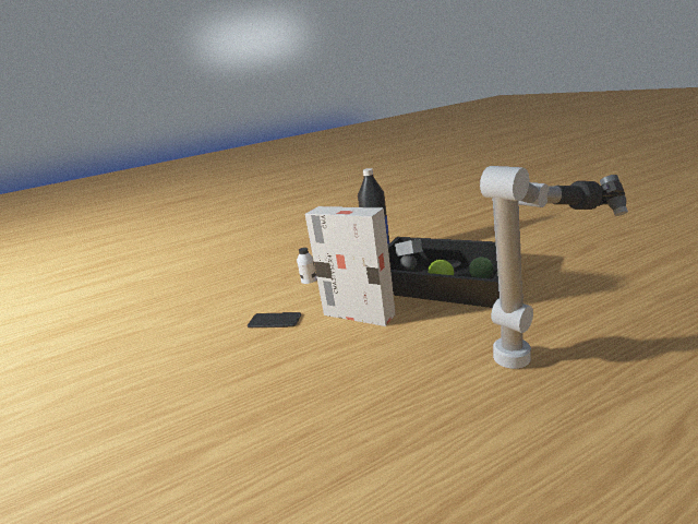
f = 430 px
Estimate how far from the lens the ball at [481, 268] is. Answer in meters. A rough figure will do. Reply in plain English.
I'd estimate 1.20 m.
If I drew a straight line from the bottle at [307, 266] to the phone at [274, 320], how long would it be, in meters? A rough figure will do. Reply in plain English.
Around 0.24 m, point to point.
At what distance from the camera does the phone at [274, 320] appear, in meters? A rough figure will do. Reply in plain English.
It's about 1.18 m away.
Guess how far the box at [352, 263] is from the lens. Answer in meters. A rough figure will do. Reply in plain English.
Roughly 1.06 m.
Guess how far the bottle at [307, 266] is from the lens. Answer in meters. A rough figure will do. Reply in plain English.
1.37 m from the camera.
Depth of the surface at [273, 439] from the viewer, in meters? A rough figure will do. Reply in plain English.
Approximately 0.80 m.
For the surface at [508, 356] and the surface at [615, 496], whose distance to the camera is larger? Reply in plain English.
The surface at [508, 356], it's more distant.
